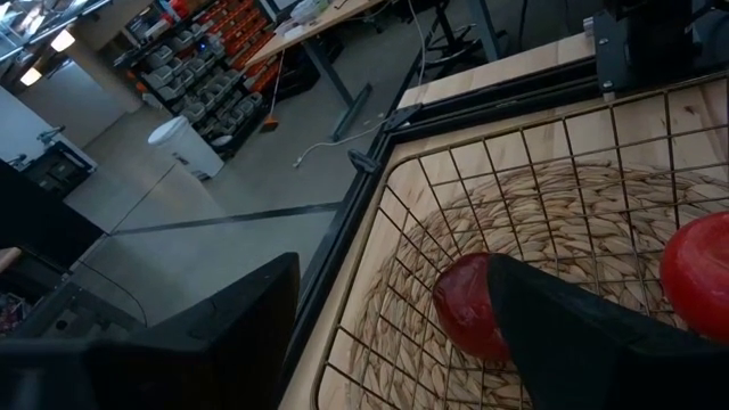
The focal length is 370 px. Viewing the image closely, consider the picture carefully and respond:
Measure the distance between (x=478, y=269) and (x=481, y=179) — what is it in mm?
207

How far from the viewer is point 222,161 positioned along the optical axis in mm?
3690

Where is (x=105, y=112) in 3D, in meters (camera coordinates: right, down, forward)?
(-3.399, -1.251, 4.741)

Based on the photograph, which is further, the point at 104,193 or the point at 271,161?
the point at 104,193

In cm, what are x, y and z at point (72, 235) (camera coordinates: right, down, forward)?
(-267.5, 24.3, 331.1)

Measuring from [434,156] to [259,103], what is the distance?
385.9cm

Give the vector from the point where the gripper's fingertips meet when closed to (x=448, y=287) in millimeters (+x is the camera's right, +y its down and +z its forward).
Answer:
(51, 41, 168)

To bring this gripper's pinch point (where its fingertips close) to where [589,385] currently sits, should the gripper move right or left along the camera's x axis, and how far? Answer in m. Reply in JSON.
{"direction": "right", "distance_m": 0.031}

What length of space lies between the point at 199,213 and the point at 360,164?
116.94 inches

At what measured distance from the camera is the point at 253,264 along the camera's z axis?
219.1cm

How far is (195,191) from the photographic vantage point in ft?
11.851

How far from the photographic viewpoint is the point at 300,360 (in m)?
0.404

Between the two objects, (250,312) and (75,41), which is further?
(75,41)

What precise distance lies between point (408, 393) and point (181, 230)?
3.218 meters

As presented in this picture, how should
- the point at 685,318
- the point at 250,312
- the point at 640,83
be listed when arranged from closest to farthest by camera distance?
the point at 250,312 < the point at 685,318 < the point at 640,83

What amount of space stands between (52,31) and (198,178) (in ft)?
8.656

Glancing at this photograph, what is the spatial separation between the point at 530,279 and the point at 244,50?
167.57 inches

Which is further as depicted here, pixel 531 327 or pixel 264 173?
pixel 264 173

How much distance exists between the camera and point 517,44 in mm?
2326

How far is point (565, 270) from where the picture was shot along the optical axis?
316 millimetres

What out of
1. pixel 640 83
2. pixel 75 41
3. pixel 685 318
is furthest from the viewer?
pixel 75 41

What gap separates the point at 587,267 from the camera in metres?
0.309

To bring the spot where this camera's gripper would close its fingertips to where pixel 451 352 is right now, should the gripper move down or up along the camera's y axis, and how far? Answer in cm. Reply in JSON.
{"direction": "down", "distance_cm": 10.6}

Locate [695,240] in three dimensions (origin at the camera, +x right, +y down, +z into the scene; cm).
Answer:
(19.1, 1.9, 21.2)

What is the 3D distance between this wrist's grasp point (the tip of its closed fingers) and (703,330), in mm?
213

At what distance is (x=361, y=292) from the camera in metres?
0.427

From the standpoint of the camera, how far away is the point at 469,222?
1.350ft
